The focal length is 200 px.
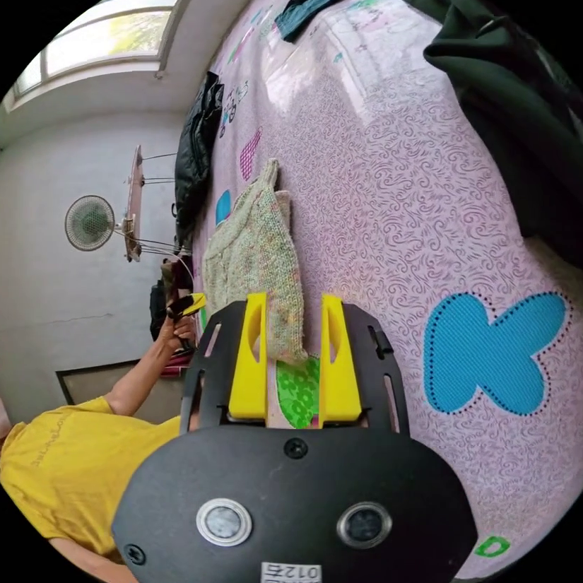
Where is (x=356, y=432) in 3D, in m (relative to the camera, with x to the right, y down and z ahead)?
(0.019, 0.040, 0.047)

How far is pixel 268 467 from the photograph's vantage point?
1.53 inches

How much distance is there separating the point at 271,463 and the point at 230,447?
12mm

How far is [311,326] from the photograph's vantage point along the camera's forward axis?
0.210m

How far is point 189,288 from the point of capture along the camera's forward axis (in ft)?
3.571

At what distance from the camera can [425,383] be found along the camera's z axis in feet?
0.354

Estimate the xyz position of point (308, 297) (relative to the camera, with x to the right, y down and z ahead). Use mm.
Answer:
(18, 6, 210)

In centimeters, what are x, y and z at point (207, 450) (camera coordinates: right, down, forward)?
(-2.3, 4.3, 4.1)

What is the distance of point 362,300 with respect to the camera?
154mm

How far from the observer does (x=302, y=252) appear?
216 mm

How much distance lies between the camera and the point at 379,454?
4.1 centimetres

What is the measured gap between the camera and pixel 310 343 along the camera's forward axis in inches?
8.39

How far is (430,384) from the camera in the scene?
0.105 metres
